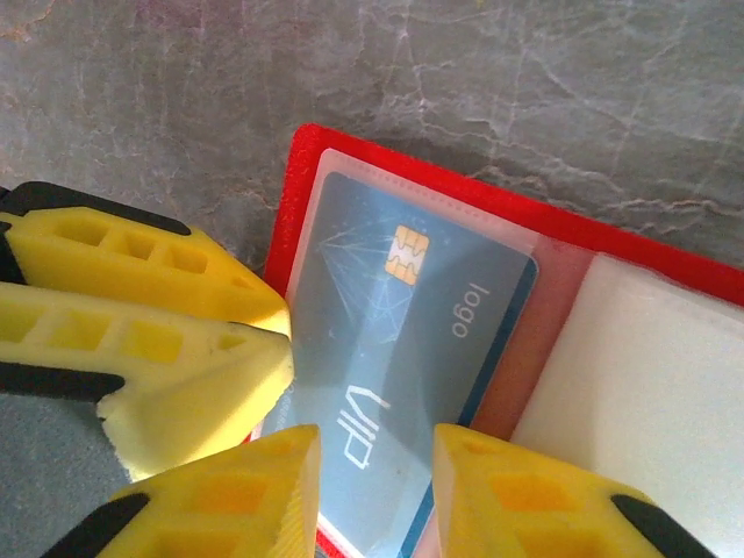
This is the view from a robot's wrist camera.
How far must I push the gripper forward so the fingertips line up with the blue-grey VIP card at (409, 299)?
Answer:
Approx. 0.015 metres.
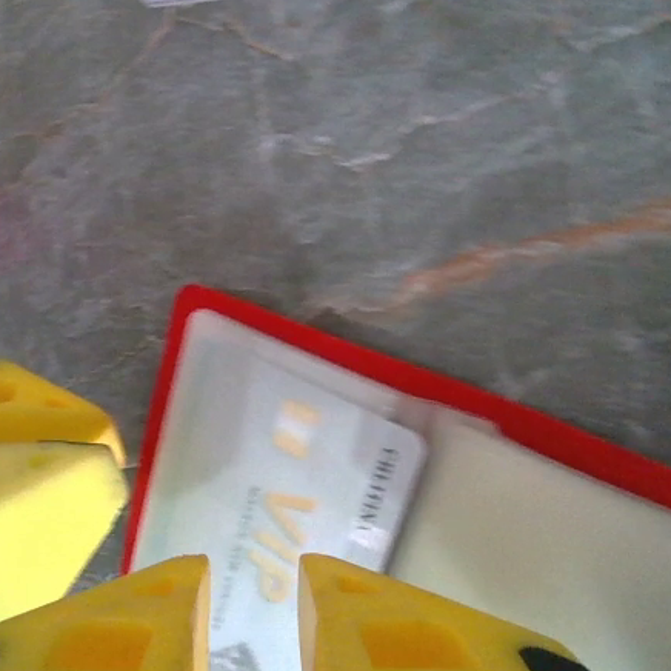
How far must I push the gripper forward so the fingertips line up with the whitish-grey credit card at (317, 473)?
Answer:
Approx. 0.034 metres.
